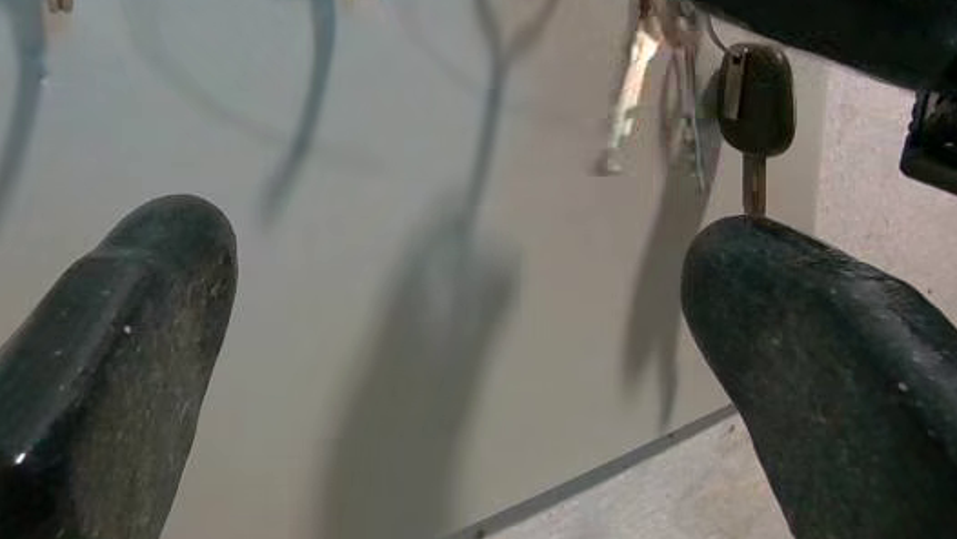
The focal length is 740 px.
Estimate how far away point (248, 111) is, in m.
0.17
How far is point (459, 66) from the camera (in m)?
0.19
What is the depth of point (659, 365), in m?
0.25
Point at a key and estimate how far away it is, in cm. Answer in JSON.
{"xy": [757, 93], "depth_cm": 21.7}
